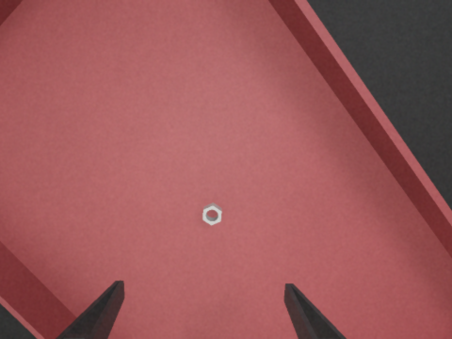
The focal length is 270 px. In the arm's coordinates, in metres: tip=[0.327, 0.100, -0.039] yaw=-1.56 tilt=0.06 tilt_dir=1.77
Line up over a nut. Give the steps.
Nut: at (209, 218)
Spot straight below the gripper: (209, 238)
Error right in the picture: about 0.000 m
Error up in the picture: about 0.013 m
Picture right, in the arm's axes = (cos(yaw), sin(yaw)) = (cos(-1.56), sin(-1.56)) = (0.011, -1.000)
Picture up, in the arm's axes = (-sin(yaw), cos(yaw)) = (1.000, 0.011)
Move = error right * picture right + error up * picture up = 0.000 * (0.011, -1.000) + 0.013 * (1.000, 0.011) = (0.013, 0.000) m
Goal = tip + move = (0.327, 0.100) + (0.013, 0.000) = (0.340, 0.100) m
Distance to move = sqrt(0.013^2 + 0.000^2) = 0.013 m
Lined up to begin with (within 0.02 m)? 0.013 < 0.02, so yes
